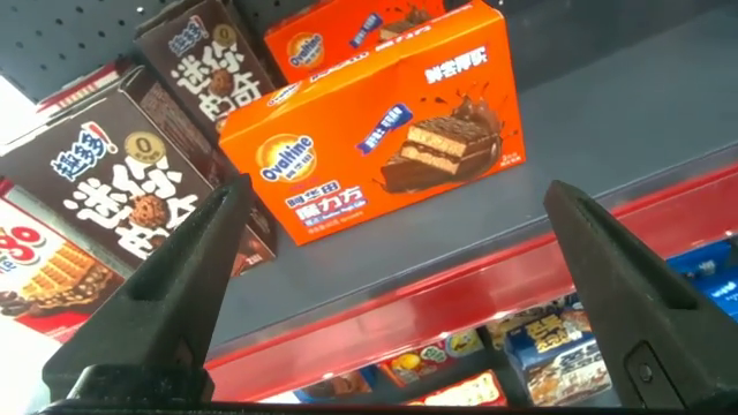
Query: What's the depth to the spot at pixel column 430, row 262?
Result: Around 22.9 centimeters.
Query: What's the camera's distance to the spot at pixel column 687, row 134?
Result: Around 22.2 centimeters.
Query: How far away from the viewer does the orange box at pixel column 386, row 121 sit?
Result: Around 22.5 centimeters.
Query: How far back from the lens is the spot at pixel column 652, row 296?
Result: Around 8.0 centimeters.
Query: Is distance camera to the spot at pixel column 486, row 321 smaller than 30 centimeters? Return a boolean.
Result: True
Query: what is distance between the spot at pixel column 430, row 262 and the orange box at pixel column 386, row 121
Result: Around 8.9 centimeters.
